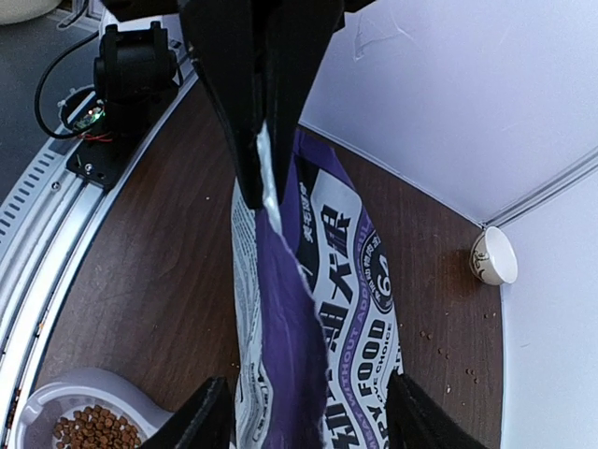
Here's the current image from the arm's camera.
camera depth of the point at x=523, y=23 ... 329 millimetres
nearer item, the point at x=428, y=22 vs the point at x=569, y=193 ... The point at x=428, y=22
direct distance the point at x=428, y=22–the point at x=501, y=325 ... 571 millimetres
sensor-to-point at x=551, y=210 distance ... 551 millimetres
